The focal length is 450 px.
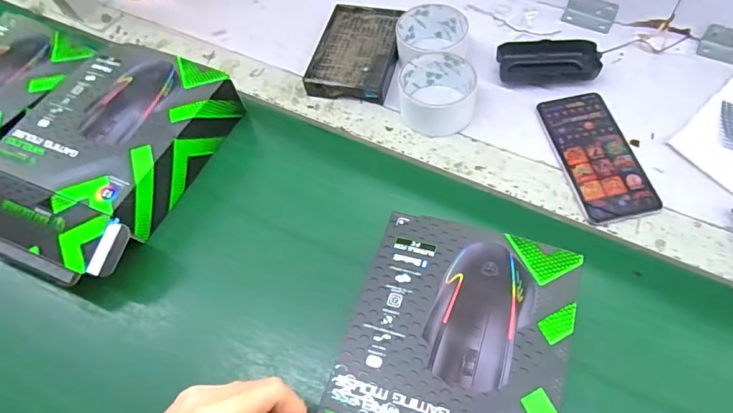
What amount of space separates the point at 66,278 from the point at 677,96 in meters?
0.62

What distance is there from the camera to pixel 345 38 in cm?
55.3

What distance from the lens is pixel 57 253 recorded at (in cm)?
42.0

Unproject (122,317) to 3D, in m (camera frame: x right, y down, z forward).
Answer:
(-0.214, 0.100, 0.427)

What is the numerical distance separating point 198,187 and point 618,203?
0.42 meters

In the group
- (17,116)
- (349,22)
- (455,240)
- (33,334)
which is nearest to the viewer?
(455,240)

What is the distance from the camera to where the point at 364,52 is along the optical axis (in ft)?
1.78

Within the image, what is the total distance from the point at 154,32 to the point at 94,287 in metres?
0.35

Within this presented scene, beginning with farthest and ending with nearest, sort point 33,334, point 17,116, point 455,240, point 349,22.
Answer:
point 349,22 > point 17,116 > point 33,334 > point 455,240

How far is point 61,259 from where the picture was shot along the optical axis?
41.6 centimetres

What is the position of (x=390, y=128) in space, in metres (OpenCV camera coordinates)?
(0.029, -0.084, 0.492)

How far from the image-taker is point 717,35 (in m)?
0.48

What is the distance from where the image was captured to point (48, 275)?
1.368 ft

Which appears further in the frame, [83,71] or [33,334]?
[83,71]

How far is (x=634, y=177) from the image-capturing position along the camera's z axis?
0.41 m

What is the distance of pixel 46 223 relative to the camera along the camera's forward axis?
1.409 feet

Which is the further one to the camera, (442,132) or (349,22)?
(349,22)

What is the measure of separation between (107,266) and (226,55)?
30.1cm

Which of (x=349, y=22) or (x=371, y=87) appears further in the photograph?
(x=349, y=22)

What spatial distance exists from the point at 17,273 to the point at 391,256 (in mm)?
340

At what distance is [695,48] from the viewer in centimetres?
49.4

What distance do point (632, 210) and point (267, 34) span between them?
47.9 centimetres

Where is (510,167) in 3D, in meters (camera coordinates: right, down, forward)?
(0.148, -0.039, 0.446)
